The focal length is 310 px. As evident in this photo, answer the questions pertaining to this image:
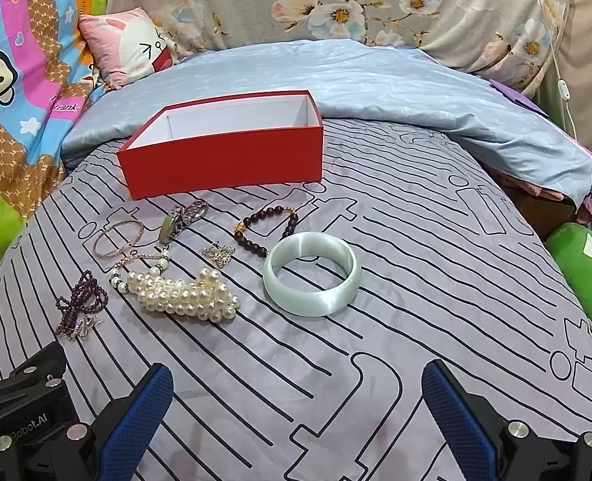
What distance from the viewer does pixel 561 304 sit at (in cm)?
19.7

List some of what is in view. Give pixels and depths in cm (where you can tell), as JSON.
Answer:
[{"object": "empty red box", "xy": [222, 151], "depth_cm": 30.4}, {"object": "striped bed sheet", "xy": [396, 325], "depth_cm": 19.9}, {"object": "pale jade bangle", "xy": [310, 278]}]

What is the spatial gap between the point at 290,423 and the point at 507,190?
1.977 ft

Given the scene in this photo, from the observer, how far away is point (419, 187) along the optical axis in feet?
1.065

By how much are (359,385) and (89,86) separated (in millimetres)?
955

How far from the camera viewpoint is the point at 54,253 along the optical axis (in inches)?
10.57

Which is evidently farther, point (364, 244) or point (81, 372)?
point (364, 244)

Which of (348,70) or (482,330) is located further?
(348,70)

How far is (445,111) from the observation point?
0.485 m

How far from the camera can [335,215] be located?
0.952 feet

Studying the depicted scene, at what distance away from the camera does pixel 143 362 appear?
180 mm

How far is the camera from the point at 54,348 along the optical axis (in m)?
0.121

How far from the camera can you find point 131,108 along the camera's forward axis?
1.864 feet

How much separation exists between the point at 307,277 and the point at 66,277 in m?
0.237

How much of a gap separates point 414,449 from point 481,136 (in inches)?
21.23

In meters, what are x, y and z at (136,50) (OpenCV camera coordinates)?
(-0.547, -0.689, 0.825)

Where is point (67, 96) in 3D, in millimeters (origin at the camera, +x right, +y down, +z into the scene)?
(-607, -415, 594)

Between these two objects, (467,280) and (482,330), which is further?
(467,280)
